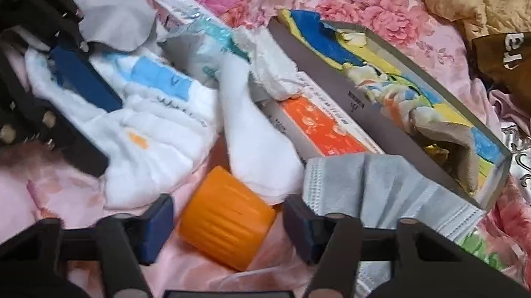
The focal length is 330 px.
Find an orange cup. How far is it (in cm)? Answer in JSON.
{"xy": [225, 221], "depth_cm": 14.7}
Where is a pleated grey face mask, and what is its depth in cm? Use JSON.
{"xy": [375, 189], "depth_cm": 17.1}
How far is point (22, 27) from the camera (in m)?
0.162
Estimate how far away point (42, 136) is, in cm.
13.2
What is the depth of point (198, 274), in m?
0.151
